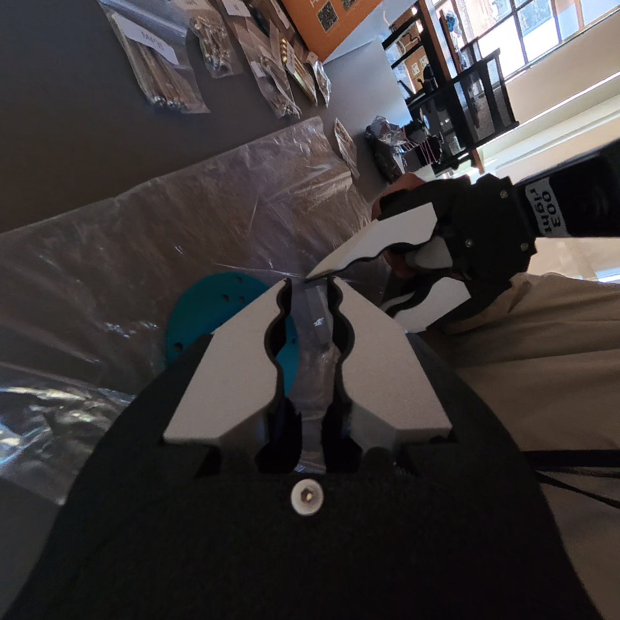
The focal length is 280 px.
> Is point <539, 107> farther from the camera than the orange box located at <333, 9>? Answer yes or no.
Yes.
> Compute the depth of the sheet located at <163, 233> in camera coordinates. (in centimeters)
Approximately 12.9 centimeters.
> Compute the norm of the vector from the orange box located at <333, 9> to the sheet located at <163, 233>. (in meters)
Approximately 0.285 meters.
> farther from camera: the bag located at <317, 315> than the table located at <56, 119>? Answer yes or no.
Yes.
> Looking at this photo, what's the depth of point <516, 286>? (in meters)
Approximately 0.329 meters.
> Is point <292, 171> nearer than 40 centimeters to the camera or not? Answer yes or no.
Yes.
